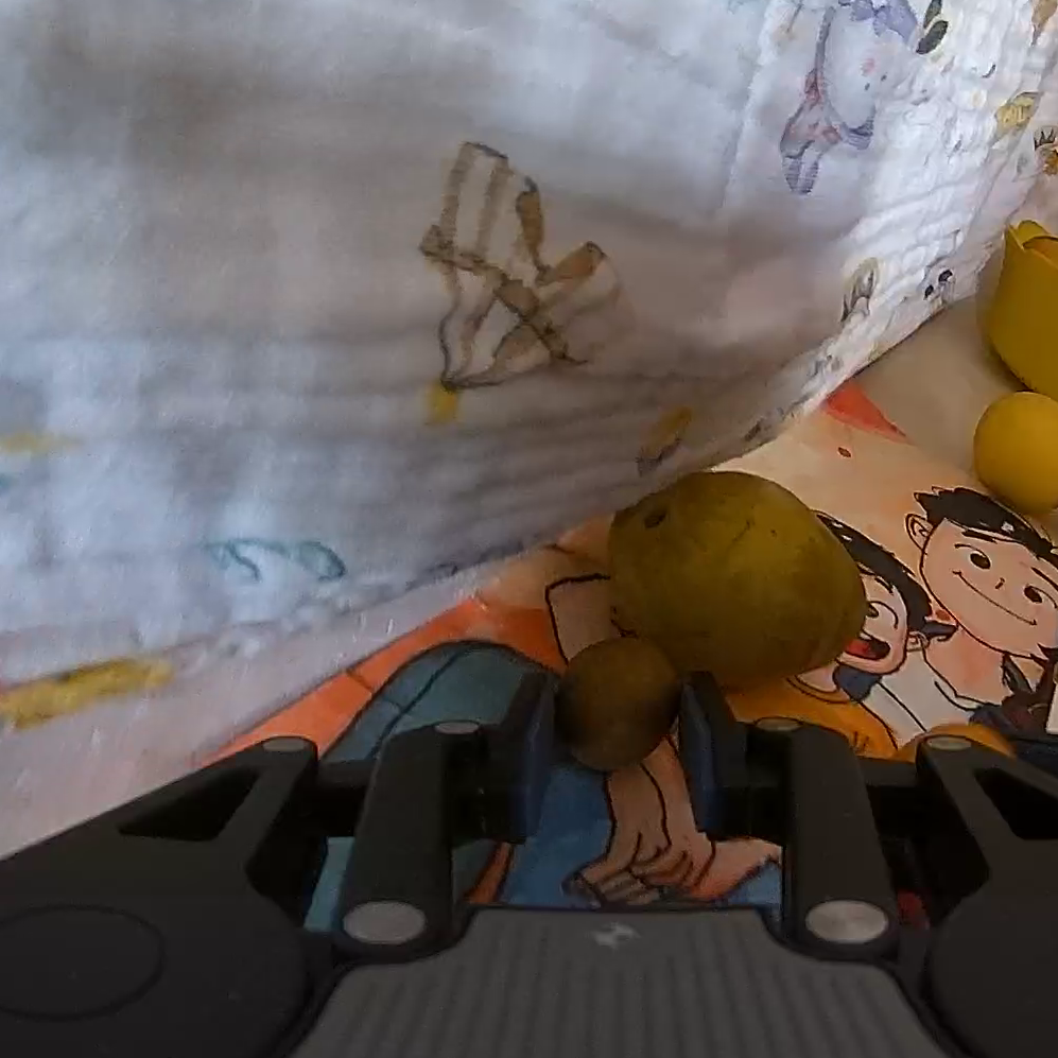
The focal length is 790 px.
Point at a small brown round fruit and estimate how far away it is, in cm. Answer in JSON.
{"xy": [618, 701], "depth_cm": 13.9}
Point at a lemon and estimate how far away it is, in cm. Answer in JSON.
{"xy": [1029, 449], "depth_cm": 32.8}
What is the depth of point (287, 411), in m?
0.077
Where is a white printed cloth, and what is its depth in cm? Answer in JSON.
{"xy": [398, 192], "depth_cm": 6.9}
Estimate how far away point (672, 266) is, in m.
0.111
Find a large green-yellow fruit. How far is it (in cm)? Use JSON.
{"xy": [732, 579], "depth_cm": 17.4}
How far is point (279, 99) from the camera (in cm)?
5.4
